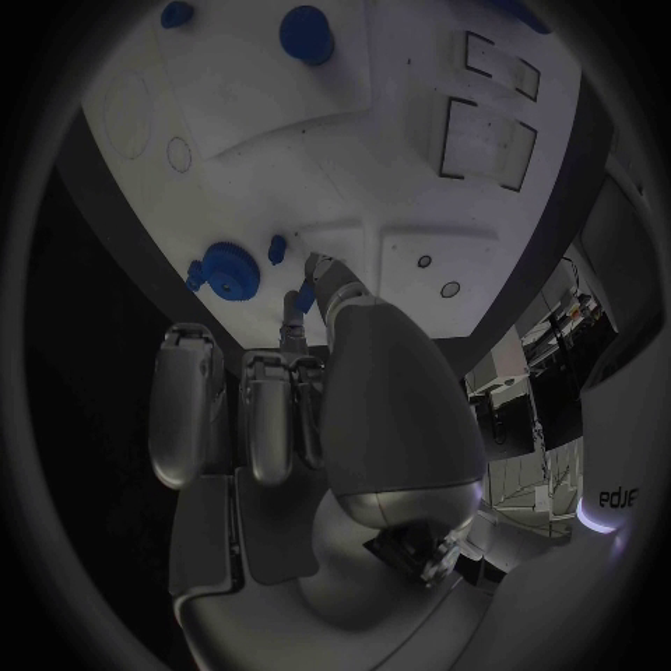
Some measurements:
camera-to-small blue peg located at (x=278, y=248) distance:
15 cm.
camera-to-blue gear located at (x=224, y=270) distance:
16 cm.
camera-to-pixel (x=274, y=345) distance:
29 cm.
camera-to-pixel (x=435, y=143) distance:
8 cm.
